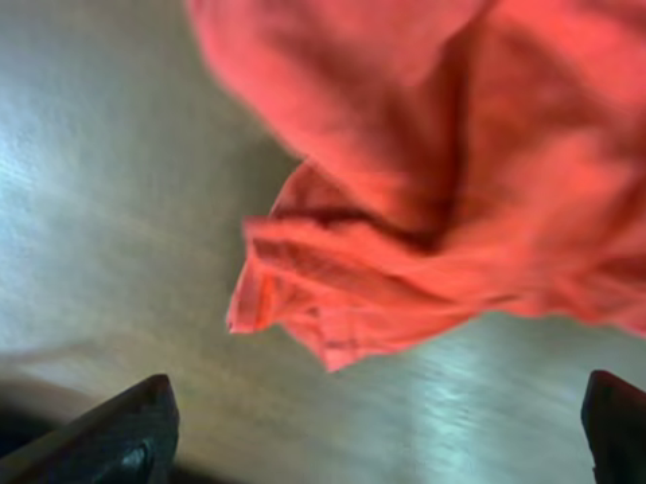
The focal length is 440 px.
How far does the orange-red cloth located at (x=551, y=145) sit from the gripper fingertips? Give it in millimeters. 122 millimetres.
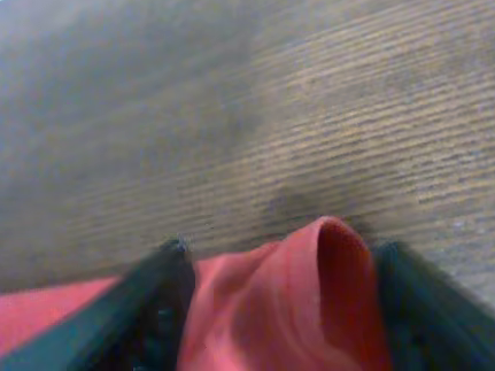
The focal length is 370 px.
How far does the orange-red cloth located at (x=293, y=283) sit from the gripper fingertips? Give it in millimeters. 5 millimetres.
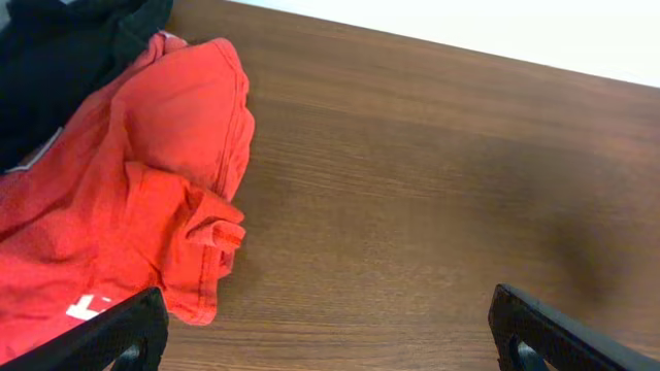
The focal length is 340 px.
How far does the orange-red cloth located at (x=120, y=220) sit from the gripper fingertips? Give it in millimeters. 226 millimetres.
